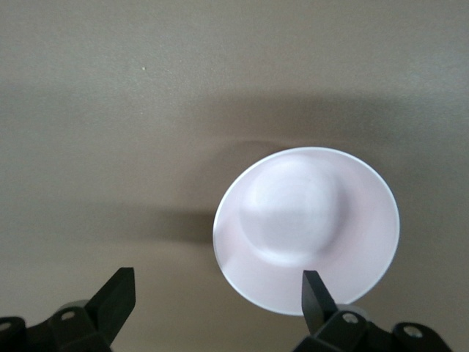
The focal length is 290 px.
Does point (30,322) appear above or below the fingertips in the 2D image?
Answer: below
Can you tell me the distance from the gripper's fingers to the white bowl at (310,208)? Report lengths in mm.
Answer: 98
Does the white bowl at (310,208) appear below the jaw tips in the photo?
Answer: no
